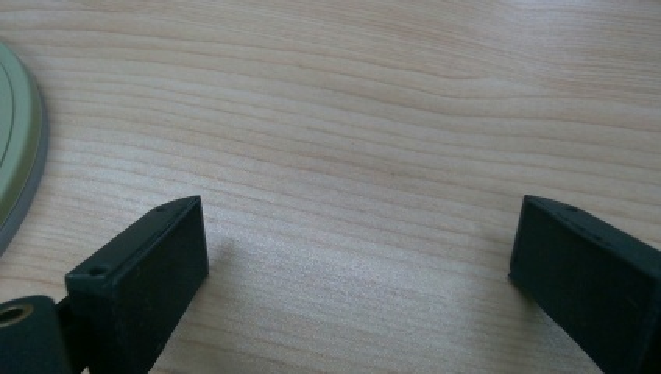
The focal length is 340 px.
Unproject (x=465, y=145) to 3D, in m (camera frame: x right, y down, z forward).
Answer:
(0.046, -0.014, 0.116)

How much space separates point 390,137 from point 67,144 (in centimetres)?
11.4

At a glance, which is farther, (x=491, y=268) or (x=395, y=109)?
(x=395, y=109)

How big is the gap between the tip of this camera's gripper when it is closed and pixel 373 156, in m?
0.018

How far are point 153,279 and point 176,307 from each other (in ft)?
0.040

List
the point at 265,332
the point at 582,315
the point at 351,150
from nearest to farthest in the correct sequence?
1. the point at 582,315
2. the point at 265,332
3. the point at 351,150

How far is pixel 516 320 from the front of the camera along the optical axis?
3.60 inches

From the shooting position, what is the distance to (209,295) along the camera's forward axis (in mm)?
95

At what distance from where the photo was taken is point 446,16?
0.146 meters

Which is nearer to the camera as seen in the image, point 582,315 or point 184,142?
point 582,315

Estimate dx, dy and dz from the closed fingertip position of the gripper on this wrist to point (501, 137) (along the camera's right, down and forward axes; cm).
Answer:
(5.1, -2.3, 0.5)

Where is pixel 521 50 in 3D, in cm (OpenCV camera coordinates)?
(7.7, -5.5, 13.6)

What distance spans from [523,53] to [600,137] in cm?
4.4

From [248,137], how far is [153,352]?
73 mm

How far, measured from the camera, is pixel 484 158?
0.114 metres

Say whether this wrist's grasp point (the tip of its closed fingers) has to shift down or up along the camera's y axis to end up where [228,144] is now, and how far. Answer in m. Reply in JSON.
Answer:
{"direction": "up", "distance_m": 0.021}

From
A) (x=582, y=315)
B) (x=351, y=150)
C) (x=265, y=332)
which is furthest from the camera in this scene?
(x=351, y=150)

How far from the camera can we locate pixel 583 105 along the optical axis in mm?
123

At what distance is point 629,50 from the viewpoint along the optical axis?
5.35 inches

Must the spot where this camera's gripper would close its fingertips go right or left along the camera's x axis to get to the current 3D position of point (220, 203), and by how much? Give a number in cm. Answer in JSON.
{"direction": "left", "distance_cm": 4.4}

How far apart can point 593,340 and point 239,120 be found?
114mm

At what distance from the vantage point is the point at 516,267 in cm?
9.3

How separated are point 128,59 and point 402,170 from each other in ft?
0.388

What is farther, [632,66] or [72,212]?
[632,66]

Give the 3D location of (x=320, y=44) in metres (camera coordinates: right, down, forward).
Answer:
(-0.004, -0.059, 0.139)

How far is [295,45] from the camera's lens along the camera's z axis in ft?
0.455

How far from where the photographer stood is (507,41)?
0.454ft
